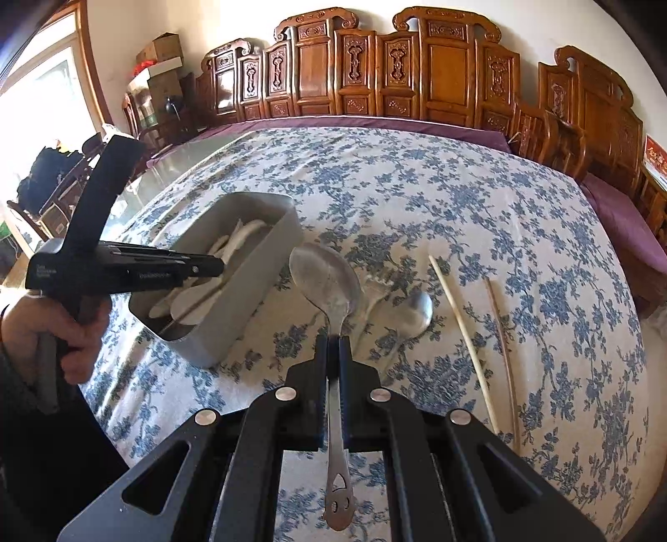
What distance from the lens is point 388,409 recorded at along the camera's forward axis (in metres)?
0.071

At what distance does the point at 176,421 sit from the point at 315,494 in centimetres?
14.2

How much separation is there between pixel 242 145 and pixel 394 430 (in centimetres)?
73.9

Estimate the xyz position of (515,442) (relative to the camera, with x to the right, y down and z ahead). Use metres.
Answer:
(0.148, 0.130, 0.136)

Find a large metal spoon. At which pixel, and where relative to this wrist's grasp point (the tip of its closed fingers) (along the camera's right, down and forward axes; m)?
(325,279), offset (-0.005, -0.037, 0.017)

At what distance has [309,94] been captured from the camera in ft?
3.775

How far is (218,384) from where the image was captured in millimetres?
205

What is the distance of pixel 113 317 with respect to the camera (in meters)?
0.273

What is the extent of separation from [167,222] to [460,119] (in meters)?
1.228

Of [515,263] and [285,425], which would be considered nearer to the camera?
[285,425]

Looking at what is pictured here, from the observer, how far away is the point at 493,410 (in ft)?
0.515

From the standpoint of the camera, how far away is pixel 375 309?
239 millimetres

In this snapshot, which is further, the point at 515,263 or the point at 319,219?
the point at 319,219

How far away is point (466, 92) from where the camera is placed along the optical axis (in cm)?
81.9

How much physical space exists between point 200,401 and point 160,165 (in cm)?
92.2

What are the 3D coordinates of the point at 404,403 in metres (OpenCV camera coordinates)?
(0.023, 0.039, 0.074)

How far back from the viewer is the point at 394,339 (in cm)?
21.7
